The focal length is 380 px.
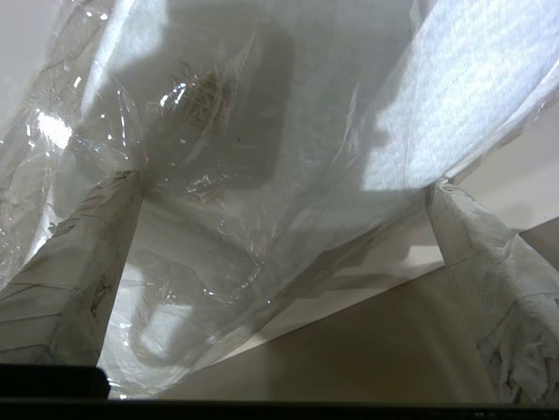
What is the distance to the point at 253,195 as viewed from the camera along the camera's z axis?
0.440ft

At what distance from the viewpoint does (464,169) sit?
0.135 meters

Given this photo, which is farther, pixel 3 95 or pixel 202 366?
pixel 202 366

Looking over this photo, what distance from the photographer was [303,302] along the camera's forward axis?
0.609 feet

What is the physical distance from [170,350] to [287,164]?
110 millimetres

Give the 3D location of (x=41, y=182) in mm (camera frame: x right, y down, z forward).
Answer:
(-91, -11, 136)

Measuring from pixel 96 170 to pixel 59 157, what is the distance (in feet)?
0.048

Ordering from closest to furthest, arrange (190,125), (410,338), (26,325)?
(26,325), (190,125), (410,338)

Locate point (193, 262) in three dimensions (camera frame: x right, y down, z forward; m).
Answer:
(-0.035, 0.021, 0.150)

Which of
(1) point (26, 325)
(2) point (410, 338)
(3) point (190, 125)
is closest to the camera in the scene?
(1) point (26, 325)

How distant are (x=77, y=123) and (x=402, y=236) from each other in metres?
0.131

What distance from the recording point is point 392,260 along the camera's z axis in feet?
0.568

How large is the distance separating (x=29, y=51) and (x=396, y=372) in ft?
0.634

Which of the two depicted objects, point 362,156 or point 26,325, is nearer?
point 26,325

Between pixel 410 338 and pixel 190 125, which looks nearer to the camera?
pixel 190 125

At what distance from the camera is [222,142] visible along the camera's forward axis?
0.124 meters

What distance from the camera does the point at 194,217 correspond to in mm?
139

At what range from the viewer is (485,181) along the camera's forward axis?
148mm

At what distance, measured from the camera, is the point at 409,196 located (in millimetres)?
135

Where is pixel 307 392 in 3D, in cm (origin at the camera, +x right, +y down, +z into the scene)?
(1.3, 8.8, 18.2)

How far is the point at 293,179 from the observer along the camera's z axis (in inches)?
5.10

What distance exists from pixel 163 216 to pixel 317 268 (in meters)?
0.065

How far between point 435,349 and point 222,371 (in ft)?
0.353
